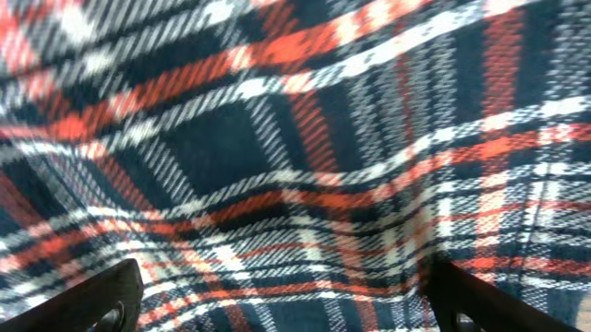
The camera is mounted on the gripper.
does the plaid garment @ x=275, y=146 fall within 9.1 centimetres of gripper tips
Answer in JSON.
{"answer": true}

